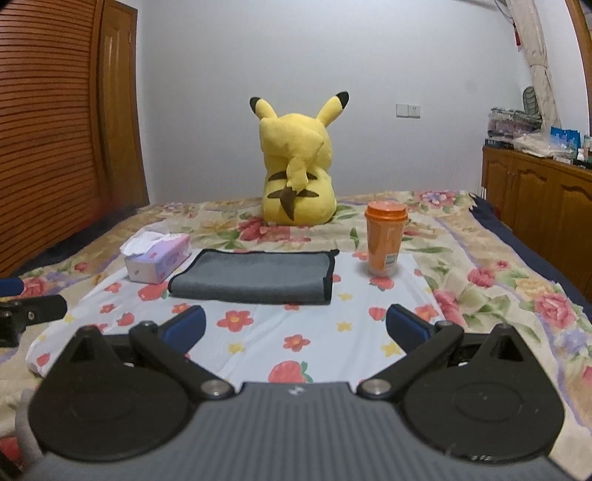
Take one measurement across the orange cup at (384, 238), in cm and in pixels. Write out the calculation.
Real size ≈ 6.5 cm
Opposite edges: (367, 238), (402, 238)
Apparent size = 402 - 367 = 35 px
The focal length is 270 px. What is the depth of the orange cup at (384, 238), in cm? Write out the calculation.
Distance = focal length × real size / apparent size = 270 × 6.5 / 35 = 50.1 cm
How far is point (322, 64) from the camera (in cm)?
147.9
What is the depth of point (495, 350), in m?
0.066
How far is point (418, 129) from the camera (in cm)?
156.6
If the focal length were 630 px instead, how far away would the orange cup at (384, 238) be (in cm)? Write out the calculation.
Distance = focal length × real size / apparent size = 630 × 6.5 / 35 = 117.0 cm
